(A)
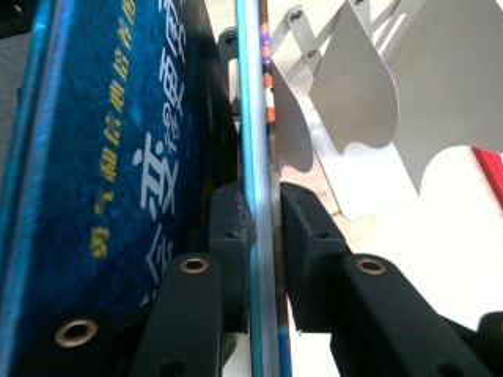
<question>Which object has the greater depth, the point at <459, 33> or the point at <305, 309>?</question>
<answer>Farther: the point at <459, 33></answer>
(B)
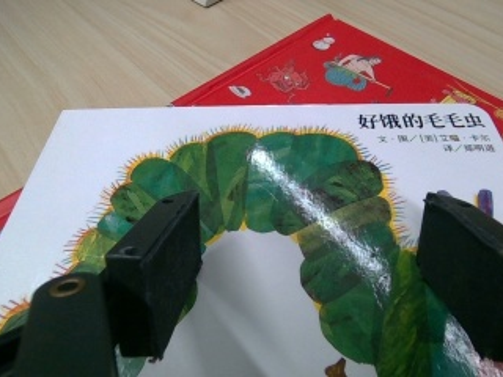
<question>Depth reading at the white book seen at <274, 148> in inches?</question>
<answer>5.1 inches or so.</answer>
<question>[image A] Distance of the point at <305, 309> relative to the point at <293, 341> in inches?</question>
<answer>Roughly 10.6 inches.</answer>
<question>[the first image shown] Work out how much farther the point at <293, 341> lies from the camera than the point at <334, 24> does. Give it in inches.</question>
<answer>I'd say 2.3 inches.</answer>
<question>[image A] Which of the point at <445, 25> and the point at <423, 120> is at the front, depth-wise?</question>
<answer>Looks like the point at <445, 25>.</answer>
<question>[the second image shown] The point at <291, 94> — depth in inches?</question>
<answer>6.6 inches, roughly.</answer>
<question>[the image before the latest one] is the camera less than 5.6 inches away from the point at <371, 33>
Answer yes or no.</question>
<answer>No</answer>
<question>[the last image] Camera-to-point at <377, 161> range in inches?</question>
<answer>The point at <377, 161> sits about 4.9 inches away.</answer>
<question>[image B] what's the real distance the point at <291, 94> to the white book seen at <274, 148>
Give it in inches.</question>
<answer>Just about 2.0 inches.</answer>
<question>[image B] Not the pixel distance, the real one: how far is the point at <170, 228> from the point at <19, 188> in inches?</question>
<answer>About 5.1 inches.</answer>
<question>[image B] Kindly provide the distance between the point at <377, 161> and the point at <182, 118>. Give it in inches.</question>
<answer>That's roughly 3.1 inches.</answer>
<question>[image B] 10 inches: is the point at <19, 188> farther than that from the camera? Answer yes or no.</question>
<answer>No</answer>
